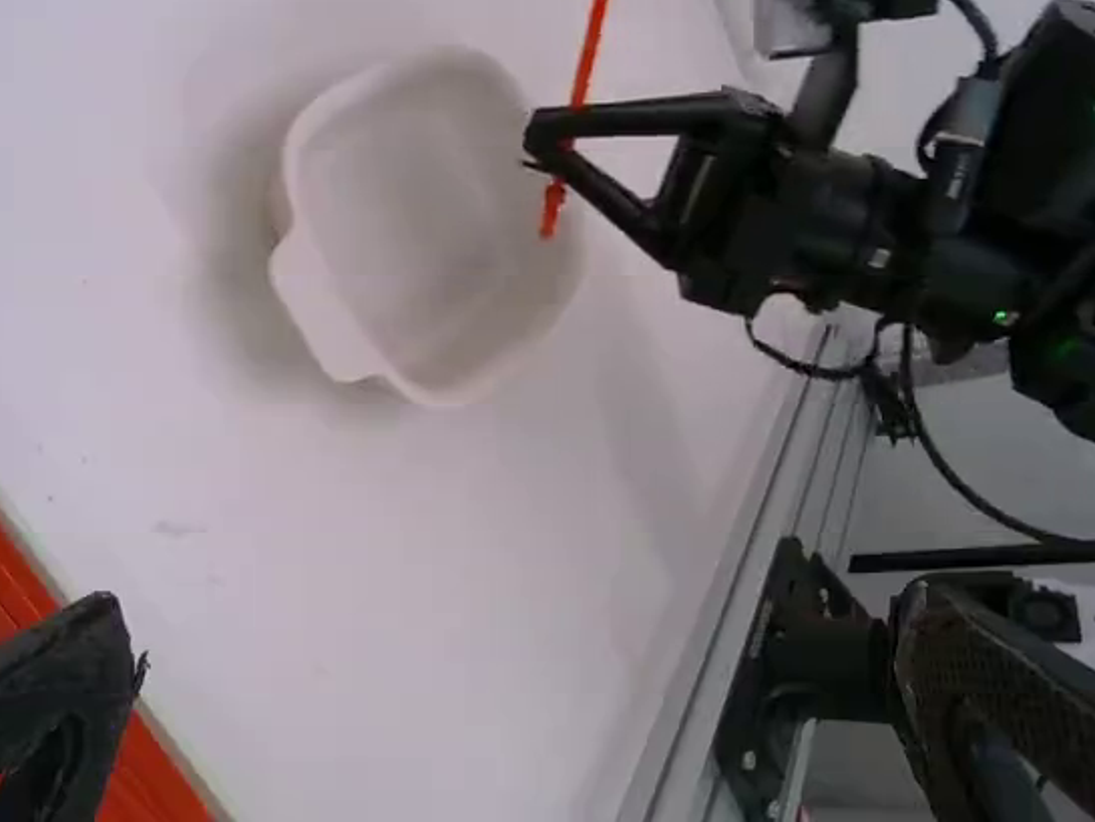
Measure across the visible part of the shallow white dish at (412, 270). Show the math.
True size ≈ 14.9 cm
Opposite edges: (348, 78), (485, 391)
Size in pixels = sqrt((485 - 348)^2 + (391 - 78)^2) = 342 px
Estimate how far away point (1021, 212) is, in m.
0.272
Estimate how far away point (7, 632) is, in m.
0.218
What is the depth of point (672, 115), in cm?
29.4
